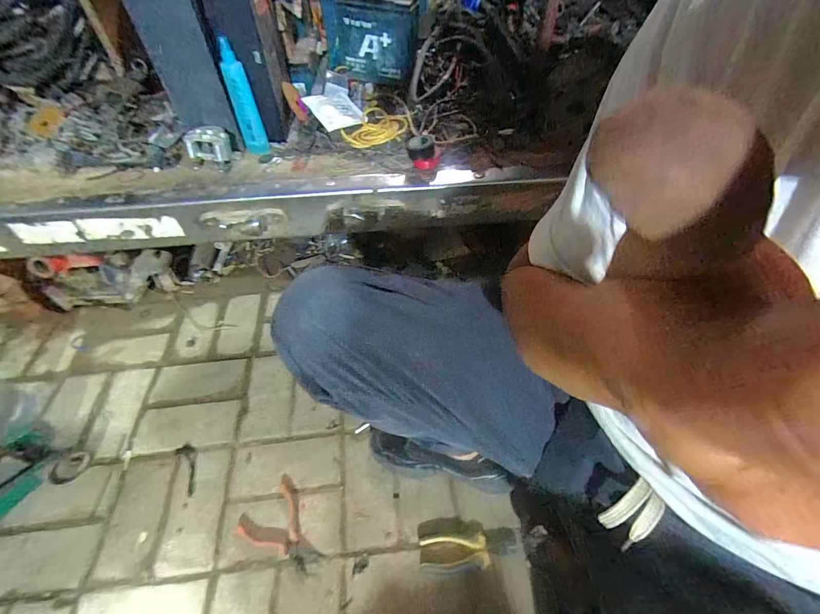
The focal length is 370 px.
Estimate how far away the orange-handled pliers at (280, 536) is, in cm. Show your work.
Opposite edges: (245, 513), (301, 571)
Physical size across the line of sight: about 13.3 cm
Size in the image = sqrt((301 - 245)^2 + (571 - 513)^2) = 81 px
Depth = focal length * physical size / size in the image = 370 * 13.3 / 81 = 60.8 cm
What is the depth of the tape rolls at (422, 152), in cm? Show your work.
Opposite edges: (422, 134), (422, 170)
Physical size across the line of sight: about 7.2 cm
Size in the image = 170 - 134 = 36 px
Depth = focal length * physical size / size in the image = 370 * 7.2 / 36 = 74.0 cm
